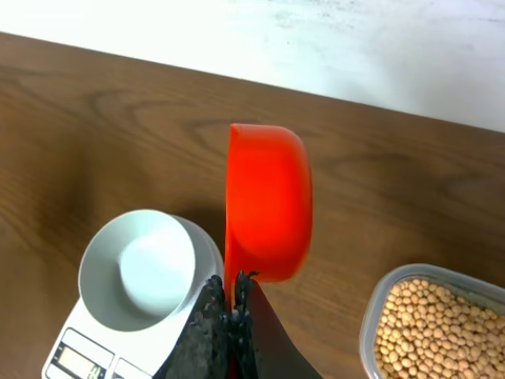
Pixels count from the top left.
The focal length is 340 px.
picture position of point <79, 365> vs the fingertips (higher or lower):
lower
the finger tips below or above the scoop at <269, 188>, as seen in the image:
below
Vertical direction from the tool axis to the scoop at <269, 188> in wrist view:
up
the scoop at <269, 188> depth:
0.104 m
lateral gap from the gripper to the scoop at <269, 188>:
0.015 m to the right
